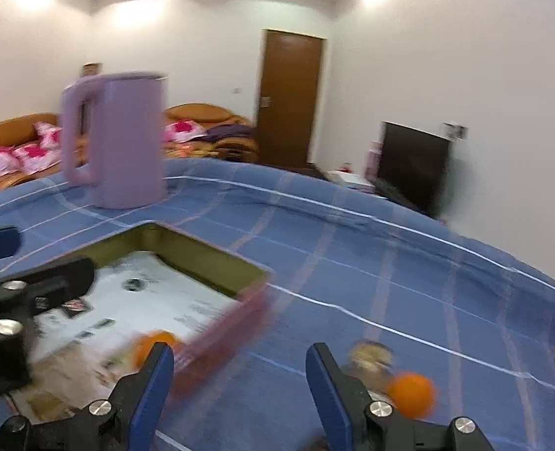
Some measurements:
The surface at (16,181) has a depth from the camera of 1.4 metres.
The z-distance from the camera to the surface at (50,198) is 0.4 metres.
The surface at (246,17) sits 3.6 metres from the camera.
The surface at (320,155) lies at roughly 4.2 metres from the camera.
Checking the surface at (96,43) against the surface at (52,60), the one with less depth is the surface at (52,60).
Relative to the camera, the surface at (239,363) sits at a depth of 0.2 metres.
